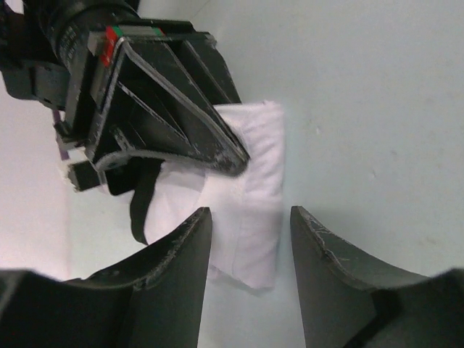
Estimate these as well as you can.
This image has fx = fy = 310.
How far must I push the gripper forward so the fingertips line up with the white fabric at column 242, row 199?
about 1.0 cm
